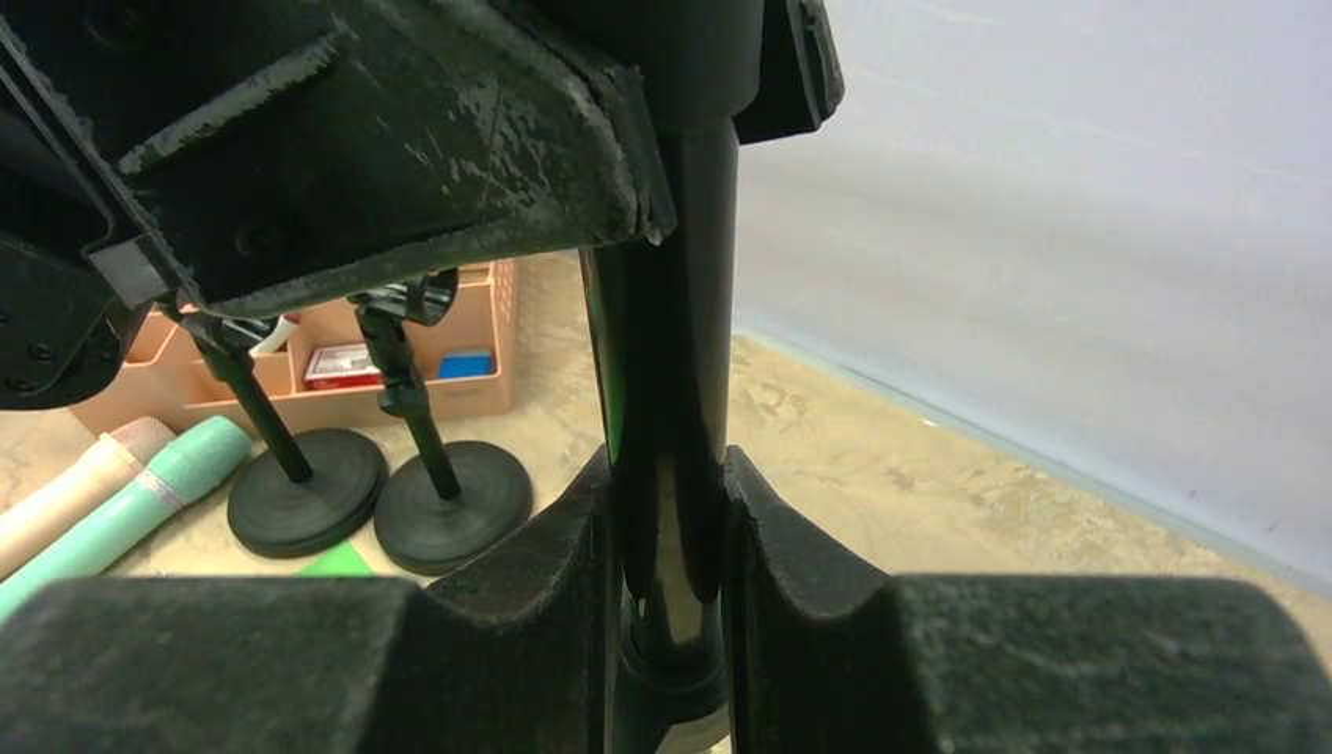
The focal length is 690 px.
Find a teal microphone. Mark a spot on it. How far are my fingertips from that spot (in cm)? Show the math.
Where the fingertips would meet: at (671, 458), depth ~ 15.0 cm
Teal microphone: at (201, 456), depth ~ 49.6 cm
Ahead = object depth - fingertip depth = 49.6 - 15.0 = 34.6 cm
Right of the fingertips ~ -34.9 cm
Down from the fingertips ~ 3.5 cm
Total distance = sqrt(ahead**2 + right**2 + down**2) = sqrt(34.6**2 + (-34.9)**2 + 3.5**2) = 49.3 cm
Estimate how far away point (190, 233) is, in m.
0.094
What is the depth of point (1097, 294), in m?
0.455
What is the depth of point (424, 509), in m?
0.479
